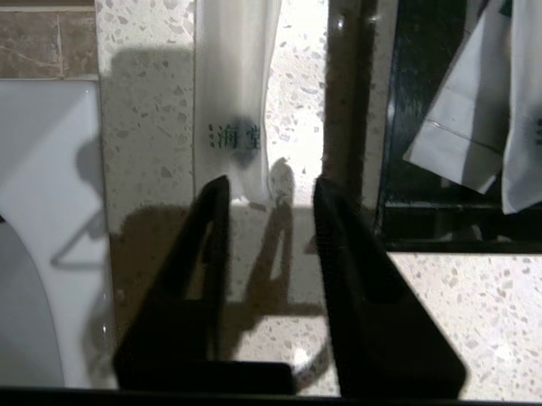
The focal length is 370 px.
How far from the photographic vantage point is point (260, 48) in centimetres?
15.1

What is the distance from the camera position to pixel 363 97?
162 mm

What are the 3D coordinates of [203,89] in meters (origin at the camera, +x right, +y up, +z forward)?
(-0.028, 0.047, 0.149)

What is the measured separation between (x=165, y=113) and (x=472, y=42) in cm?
12.5

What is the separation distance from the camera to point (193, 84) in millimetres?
153

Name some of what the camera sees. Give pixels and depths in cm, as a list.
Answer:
- counter [302,98]: 16.0 cm

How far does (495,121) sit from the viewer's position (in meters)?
0.15

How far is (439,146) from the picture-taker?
15.8 centimetres

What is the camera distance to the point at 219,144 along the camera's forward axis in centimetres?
15.0

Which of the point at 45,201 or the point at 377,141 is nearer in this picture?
the point at 377,141

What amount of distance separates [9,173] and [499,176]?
1.609ft

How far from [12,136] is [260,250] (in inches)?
16.39

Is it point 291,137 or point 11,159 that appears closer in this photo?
point 291,137

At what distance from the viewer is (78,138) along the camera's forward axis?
1.440ft

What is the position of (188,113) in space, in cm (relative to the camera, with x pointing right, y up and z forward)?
(-3.5, 3.9, 15.6)

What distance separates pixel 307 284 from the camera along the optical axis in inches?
7.01

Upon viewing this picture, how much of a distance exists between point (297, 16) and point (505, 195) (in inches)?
4.21
